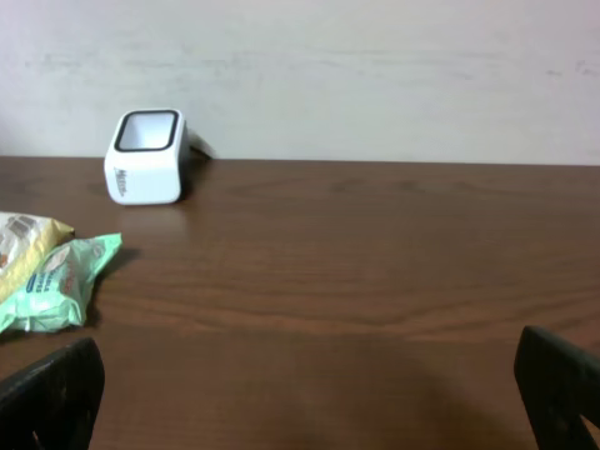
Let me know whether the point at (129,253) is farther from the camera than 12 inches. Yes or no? yes
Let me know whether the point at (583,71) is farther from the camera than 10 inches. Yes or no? yes
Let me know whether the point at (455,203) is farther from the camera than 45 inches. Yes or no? no
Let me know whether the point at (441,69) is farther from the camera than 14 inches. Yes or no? yes
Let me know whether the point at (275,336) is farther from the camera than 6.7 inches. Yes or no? yes
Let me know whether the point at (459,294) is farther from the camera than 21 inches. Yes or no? no
